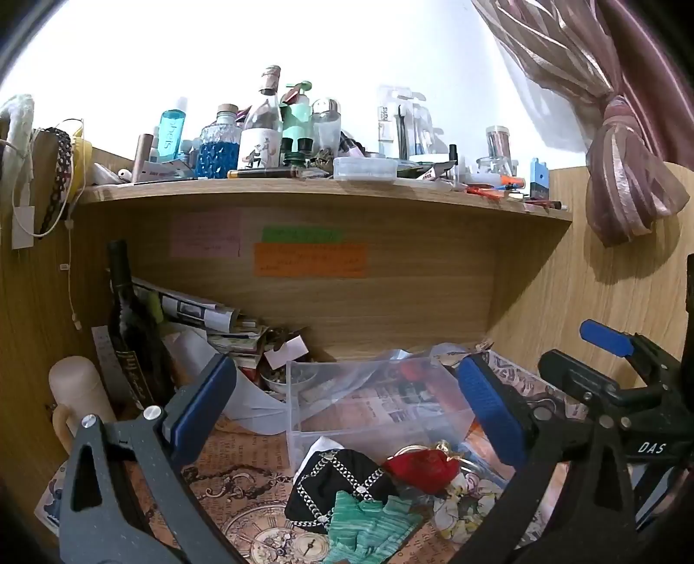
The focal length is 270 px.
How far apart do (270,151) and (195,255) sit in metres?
0.282

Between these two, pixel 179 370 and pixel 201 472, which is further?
pixel 179 370

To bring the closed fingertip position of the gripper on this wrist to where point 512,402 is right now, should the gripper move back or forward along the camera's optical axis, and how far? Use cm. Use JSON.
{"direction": "back", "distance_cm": 6.1}

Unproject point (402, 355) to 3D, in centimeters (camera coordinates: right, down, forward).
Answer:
(12.1, 16.3, 55.1)

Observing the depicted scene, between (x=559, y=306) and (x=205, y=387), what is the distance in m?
0.516

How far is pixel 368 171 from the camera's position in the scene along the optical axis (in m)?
0.248

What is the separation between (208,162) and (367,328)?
41.4 centimetres

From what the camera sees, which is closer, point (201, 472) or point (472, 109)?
point (201, 472)

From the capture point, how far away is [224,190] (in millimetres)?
240

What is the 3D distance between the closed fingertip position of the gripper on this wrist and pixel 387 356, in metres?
0.447

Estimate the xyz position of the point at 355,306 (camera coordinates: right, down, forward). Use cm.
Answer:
(1.7, 5.2, 52.0)

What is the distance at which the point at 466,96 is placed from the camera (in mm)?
479

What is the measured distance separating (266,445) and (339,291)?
1.009 ft

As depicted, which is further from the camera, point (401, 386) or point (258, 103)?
point (401, 386)

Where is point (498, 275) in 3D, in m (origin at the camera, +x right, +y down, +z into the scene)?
(0.350, -0.011, 0.543)

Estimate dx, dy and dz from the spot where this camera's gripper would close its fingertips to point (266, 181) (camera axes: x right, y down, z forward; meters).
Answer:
(-0.079, -0.133, 0.114)

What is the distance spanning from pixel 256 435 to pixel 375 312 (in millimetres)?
322

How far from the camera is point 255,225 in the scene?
1.501 feet

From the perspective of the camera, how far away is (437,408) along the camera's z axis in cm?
40.4

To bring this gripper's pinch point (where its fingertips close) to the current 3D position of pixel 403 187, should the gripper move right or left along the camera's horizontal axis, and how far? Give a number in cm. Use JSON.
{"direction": "right", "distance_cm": 6.1}

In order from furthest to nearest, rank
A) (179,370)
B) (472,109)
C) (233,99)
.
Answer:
(472,109) → (233,99) → (179,370)

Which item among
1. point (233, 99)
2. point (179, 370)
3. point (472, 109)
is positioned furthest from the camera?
point (472, 109)

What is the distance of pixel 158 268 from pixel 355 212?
15.97 inches

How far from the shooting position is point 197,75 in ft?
1.237

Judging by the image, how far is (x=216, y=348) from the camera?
358 millimetres

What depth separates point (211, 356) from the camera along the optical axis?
1.134 ft

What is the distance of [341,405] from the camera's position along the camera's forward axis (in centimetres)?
41.0
